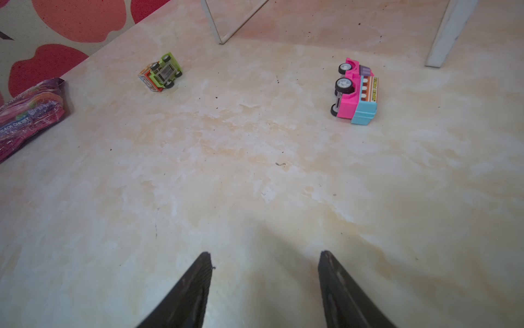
Work out how far the pink truck seen at (357,84) is from the camera's viewpoint. In inches, please.
Answer:
approximately 5.9 inches
I'd like to know the width of the pink truck seen at (357,84). In inches, please.
Answer:
approximately 1.2 inches
